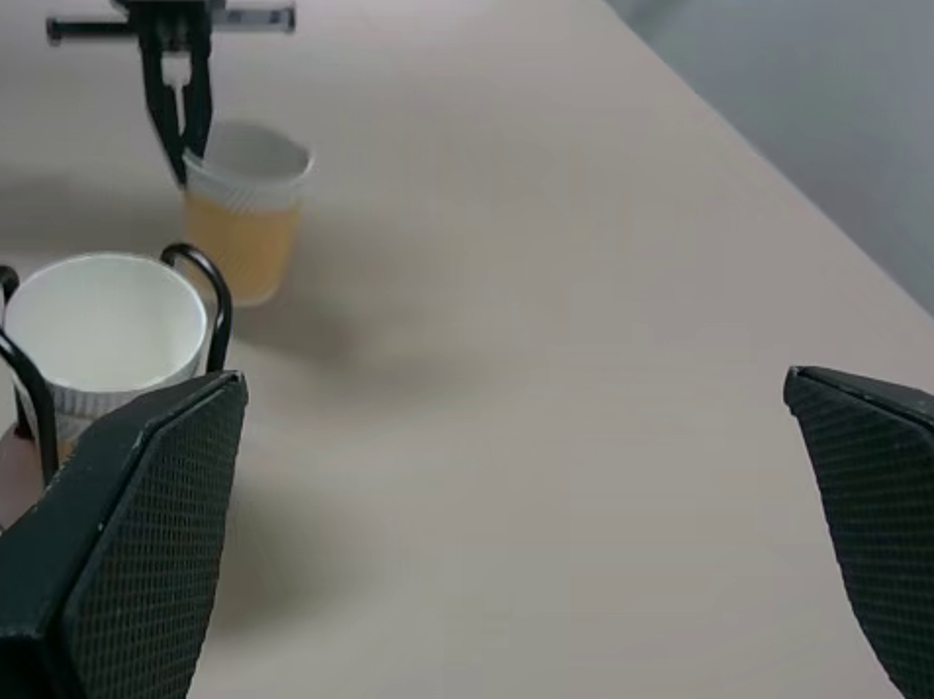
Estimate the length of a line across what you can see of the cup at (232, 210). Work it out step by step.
Real span ≈ 6.1 cm
Endpoints: (184, 199), (297, 226)
Apparent span = √((297 - 184)² + (226 - 199)²) = 116 px
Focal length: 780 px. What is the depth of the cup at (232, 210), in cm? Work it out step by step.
Distance from the camera = focal length · real span / apparent span = 780 · 6.1 / 116 = 41.0 cm
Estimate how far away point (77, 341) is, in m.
0.309
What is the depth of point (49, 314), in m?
0.301
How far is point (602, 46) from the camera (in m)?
0.926
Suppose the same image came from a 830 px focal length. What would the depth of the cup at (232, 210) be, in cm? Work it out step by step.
Distance from the camera = focal length · real span / apparent span = 830 · 6.1 / 116 = 43.6 cm
